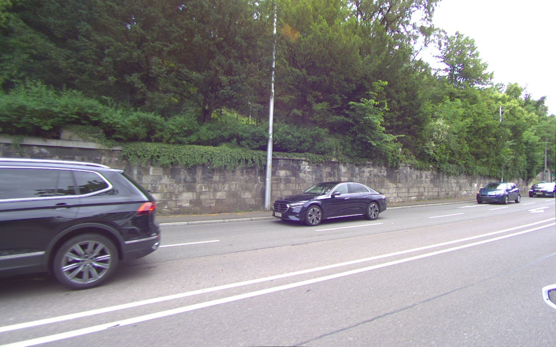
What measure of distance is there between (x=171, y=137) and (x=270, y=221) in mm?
4787

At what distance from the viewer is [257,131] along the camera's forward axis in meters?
12.4

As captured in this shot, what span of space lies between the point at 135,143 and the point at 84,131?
1534mm

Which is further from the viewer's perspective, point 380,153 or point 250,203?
point 380,153

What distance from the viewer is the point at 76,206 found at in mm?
3788

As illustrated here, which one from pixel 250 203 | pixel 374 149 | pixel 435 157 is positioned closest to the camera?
pixel 250 203

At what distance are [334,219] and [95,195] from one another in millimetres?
8145

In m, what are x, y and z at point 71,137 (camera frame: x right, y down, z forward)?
(-6.75, -1.18, 9.22)

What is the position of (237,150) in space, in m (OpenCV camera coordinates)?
(-1.80, -1.03, 12.05)

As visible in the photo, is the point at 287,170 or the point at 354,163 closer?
the point at 287,170

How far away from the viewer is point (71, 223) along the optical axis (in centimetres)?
376

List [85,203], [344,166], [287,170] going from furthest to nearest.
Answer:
[344,166], [287,170], [85,203]

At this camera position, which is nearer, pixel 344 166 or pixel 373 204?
pixel 373 204

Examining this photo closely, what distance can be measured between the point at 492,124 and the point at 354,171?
56.1 feet

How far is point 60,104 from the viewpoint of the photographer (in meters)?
8.87

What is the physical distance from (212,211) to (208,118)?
5.33 meters

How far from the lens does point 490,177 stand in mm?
28913

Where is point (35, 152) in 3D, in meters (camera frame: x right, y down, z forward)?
(-7.47, -0.67, 8.71)

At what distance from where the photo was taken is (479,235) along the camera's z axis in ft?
25.1

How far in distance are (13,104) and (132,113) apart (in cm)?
304

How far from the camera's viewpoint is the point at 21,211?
3457 millimetres

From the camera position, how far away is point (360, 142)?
52.7 feet

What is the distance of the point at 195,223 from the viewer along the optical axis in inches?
375
